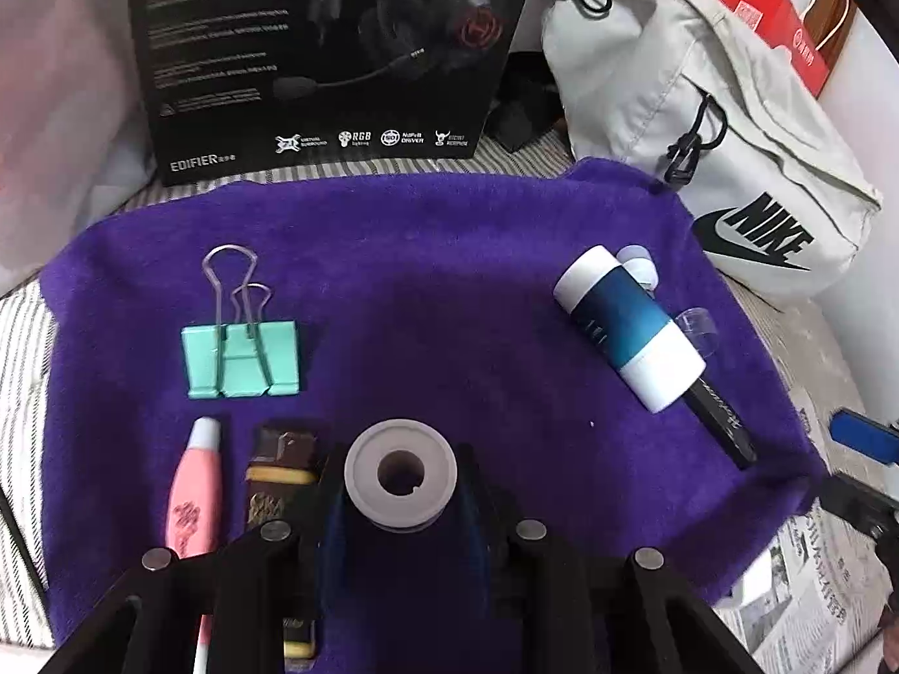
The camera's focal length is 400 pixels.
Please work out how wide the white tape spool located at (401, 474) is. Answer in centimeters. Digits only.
2.9
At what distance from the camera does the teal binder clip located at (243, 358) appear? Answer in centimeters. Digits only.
13.1
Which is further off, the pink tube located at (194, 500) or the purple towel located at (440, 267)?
purple towel
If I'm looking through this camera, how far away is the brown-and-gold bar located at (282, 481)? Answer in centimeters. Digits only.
11.5
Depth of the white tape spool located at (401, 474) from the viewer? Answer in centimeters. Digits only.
10.8
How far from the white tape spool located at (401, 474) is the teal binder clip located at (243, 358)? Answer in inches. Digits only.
2.7
